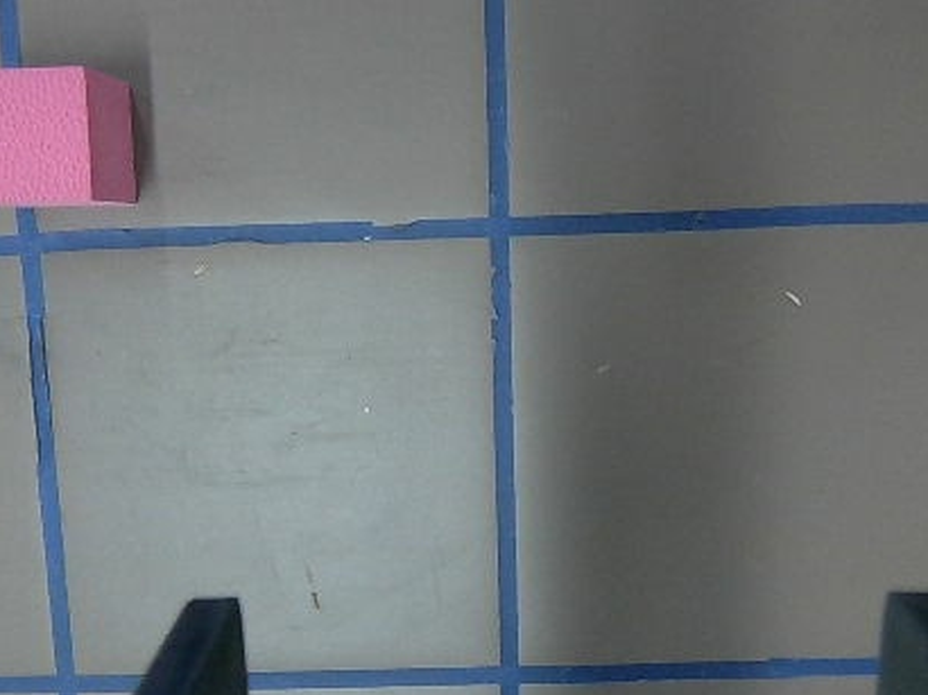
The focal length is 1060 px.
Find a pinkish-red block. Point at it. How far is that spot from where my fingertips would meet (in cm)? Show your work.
Where the fingertips would meet: pixel (561, 613), depth ≈ 15.9 cm
Pinkish-red block: pixel (46, 134), depth ≈ 46.9 cm
Forward = object depth − fingertip depth = 46.9 − 15.9 = 31.0 cm
Right of the fingertips ≈ -20.6 cm
Down from the fingertips ≈ -13.7 cm
Straight-line distance = √(forward² + right² + down²) = √(31.0² + (-20.6)² + (-13.7)²) = 39.7 cm
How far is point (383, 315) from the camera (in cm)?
53.8
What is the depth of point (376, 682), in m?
0.567
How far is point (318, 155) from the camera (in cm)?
52.7
